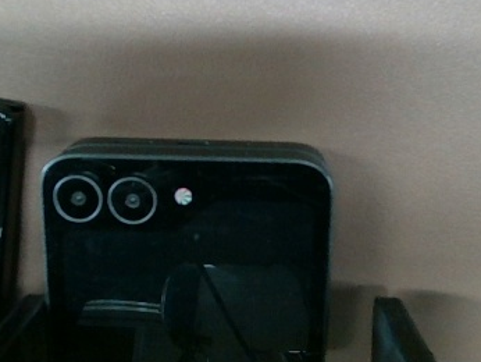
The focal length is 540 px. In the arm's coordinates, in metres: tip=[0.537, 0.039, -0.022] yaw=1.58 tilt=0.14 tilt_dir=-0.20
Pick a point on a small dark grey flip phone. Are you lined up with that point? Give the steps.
Small dark grey flip phone: pixel (189, 294)
Spot straight below the gripper: (215, 308)
Error right in the picture ≈ -0.002 m
Error up in the picture ≈ 0.025 m
Picture right, in the arm's axes = (cos(yaw), sin(yaw)) = (cos(1.58), sin(1.58)) = (-0.009, 1.000)
Picture up, in the arm's axes = (-sin(yaw), cos(yaw)) = (-1.000, -0.009)
Move = error right · picture right + error up · picture up = -0.002 · (-0.009, 1.000) + 0.025 · (-1.000, -0.009) = (-0.025, -0.002) m
New position = tip + move = (0.537, 0.039) + (-0.025, -0.002) = (0.512, 0.037) m
Length of the move = √((-0.025)² + (-0.002)²) = 0.025 m
Lined up (within 0.02 m)? 0.025 ≥ 0.02, so no
